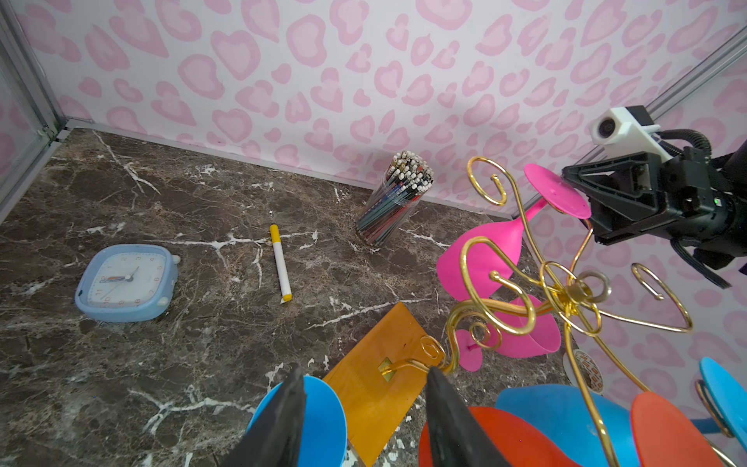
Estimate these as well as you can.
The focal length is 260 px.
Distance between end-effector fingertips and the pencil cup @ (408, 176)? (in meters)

roughly 0.385 m

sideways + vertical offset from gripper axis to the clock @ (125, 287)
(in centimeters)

left by 29.6 cm, down by 11.7 cm

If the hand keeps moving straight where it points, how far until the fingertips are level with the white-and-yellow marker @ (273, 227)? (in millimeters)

roughly 382 mm

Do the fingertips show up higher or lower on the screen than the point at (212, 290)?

lower

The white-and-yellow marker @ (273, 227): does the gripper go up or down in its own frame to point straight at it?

down

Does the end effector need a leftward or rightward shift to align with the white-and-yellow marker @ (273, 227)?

left

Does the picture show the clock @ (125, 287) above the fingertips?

yes

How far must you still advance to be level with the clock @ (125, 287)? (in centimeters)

roughly 20.8 cm

